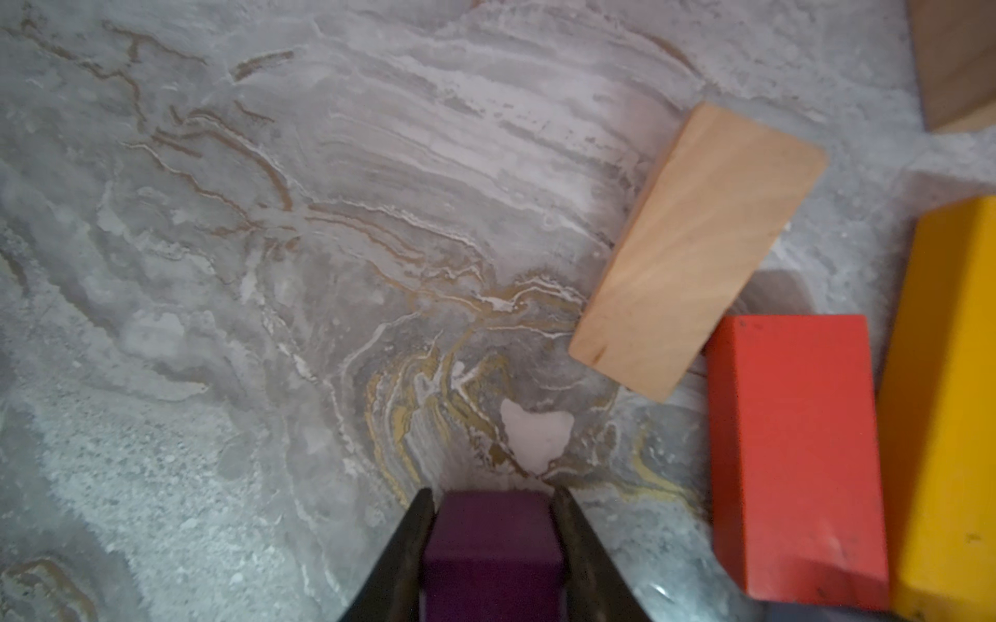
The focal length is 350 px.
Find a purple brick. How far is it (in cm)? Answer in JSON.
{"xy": [493, 558], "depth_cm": 7.0}
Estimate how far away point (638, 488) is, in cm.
9.6
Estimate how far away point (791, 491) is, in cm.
7.9
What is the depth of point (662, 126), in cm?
10.3
